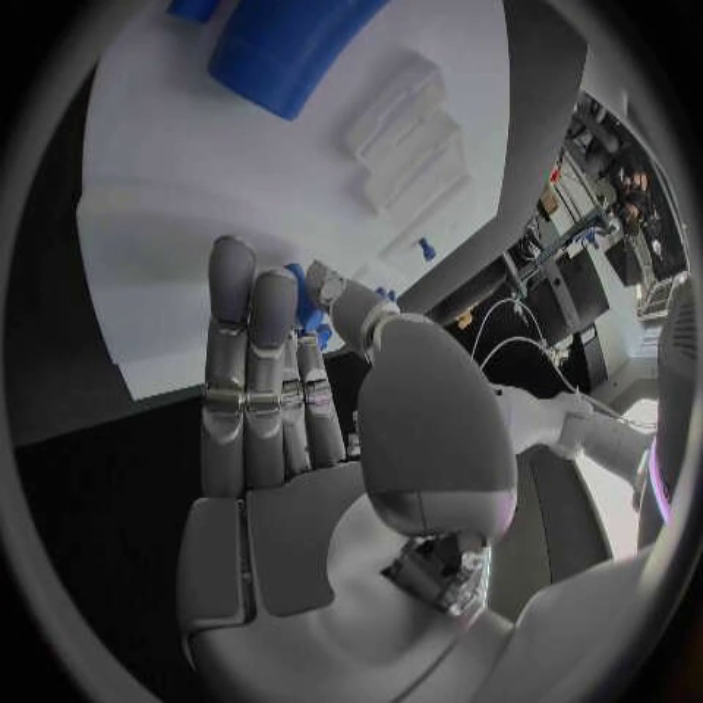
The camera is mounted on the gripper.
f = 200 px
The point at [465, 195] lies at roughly 154 millimeters from the camera.
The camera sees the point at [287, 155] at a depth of 74 millimeters.
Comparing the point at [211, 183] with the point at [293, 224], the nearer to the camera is the point at [211, 183].
